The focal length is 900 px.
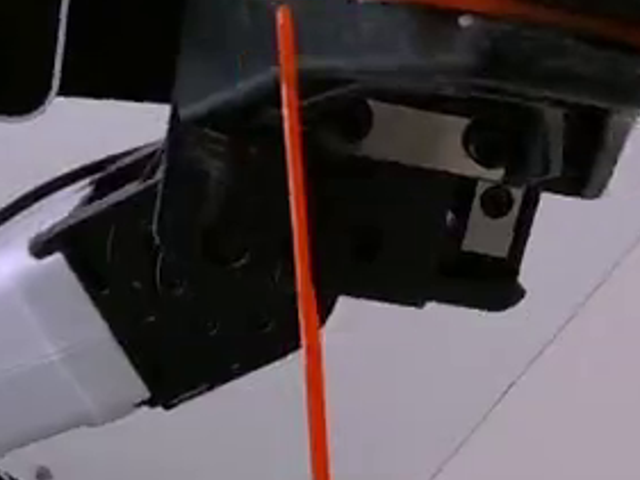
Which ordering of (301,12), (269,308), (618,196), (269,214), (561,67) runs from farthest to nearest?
(618,196) > (269,308) > (269,214) > (301,12) > (561,67)

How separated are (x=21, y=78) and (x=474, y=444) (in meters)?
0.757

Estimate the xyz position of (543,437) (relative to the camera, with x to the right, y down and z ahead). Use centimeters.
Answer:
(18.9, 16.8, 74.9)

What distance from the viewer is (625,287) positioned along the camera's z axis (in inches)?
31.47

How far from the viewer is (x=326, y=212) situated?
15.2 centimetres

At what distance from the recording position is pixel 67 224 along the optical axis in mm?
226

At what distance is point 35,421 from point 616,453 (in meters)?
0.521

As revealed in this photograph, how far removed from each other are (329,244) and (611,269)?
2.405ft

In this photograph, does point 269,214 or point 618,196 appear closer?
point 269,214

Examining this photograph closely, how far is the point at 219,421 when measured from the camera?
2.719ft

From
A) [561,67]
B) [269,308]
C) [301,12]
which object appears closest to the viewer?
[561,67]

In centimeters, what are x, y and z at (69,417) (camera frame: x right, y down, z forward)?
(-6.8, 4.9, 24.3)

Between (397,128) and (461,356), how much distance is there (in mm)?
729

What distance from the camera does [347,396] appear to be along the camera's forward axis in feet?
2.745

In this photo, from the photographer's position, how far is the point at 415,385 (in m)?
0.840

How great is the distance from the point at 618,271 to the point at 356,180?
2.396 feet

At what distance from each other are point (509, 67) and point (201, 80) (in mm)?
70

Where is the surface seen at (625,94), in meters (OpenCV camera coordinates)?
(0.022, -0.011, 0.066)

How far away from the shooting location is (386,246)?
156 millimetres

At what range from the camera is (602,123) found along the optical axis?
0.115 metres

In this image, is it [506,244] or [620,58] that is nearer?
[620,58]

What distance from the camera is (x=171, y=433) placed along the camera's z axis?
0.827 meters

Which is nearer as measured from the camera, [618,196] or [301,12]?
[301,12]
